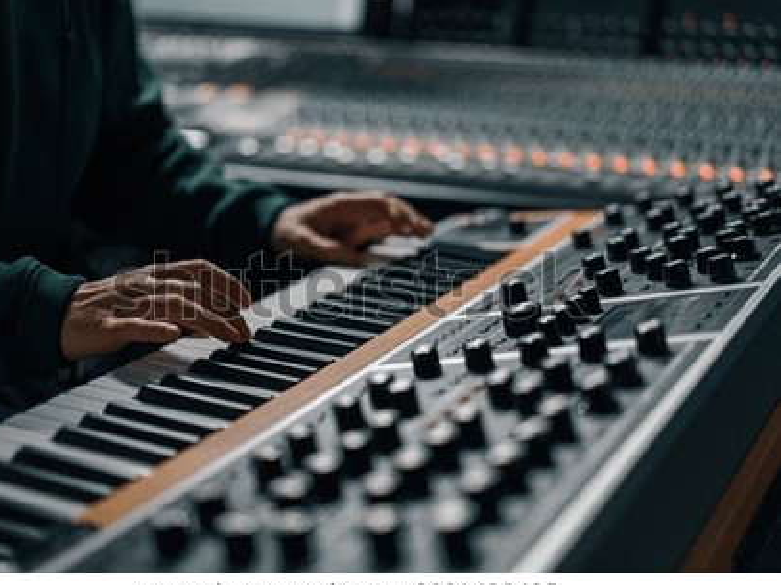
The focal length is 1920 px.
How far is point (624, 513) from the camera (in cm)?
110.9
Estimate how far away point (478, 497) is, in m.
1.08
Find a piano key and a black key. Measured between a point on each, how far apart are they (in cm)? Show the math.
Piano key: at (217, 388), depth ≈ 137.0 cm
Black key: at (192, 401), depth ≈ 134.1 cm
Gap across the image ≈ 1.7 cm
Depth gap = 137.0 - 134.1 = 2.9 cm
Distance = sqrt(gap across the image^2 + depth gap^2) = sqrt(1.7^2 + 2.9^2) = 3.4 cm
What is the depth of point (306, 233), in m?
1.84
